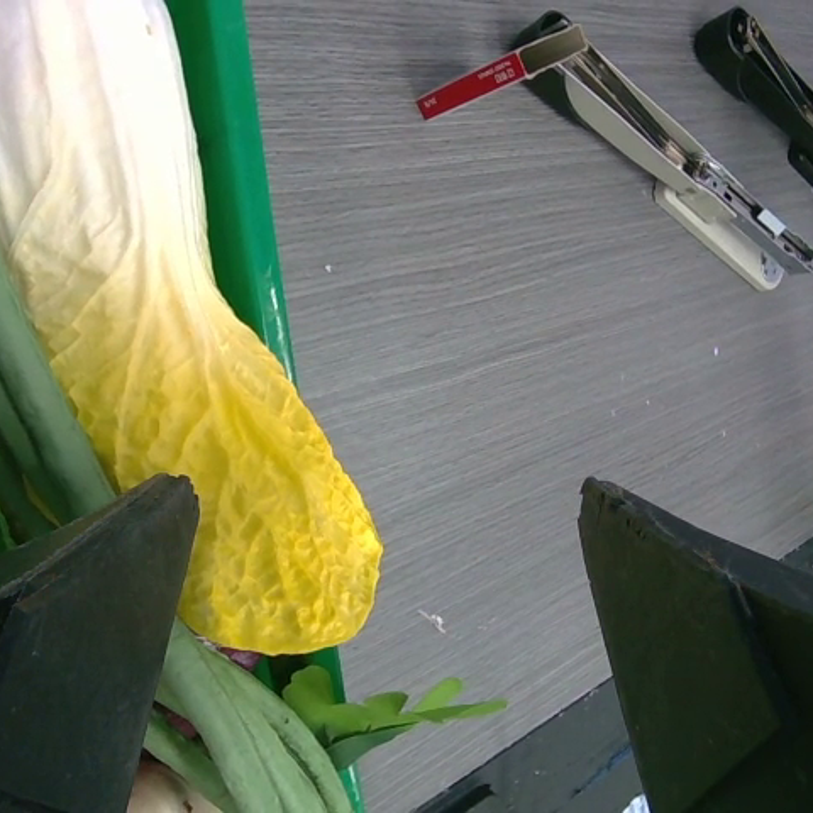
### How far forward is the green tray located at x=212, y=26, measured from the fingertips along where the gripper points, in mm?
Approx. 134 millimetres

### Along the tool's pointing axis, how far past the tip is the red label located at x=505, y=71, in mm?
Approx. 190 millimetres

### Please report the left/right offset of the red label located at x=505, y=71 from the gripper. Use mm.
Right by 47 millimetres

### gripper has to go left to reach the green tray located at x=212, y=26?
Yes

